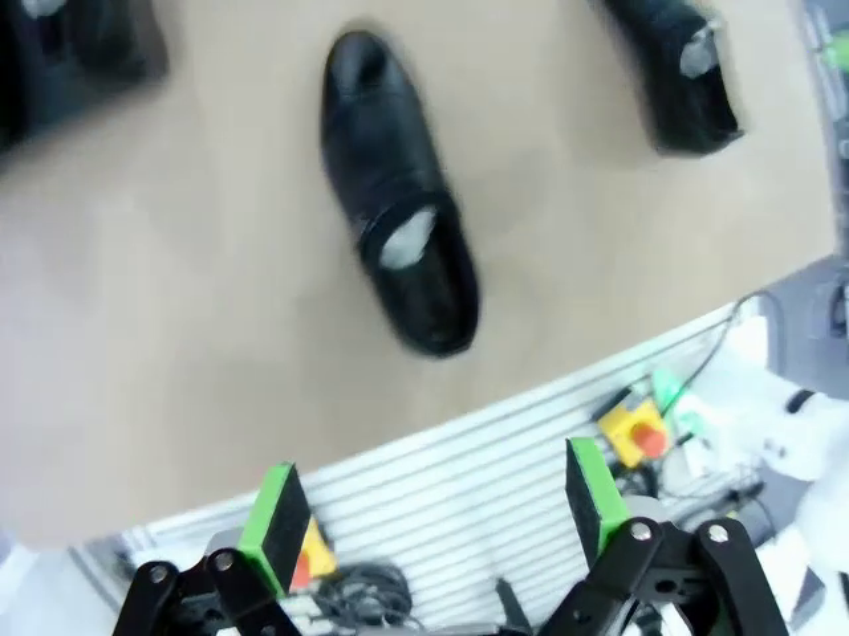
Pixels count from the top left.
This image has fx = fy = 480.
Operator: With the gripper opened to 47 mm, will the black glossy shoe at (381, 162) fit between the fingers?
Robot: no
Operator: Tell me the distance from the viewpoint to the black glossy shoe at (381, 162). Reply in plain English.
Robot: The black glossy shoe at (381, 162) is at a depth of 33.9 cm.
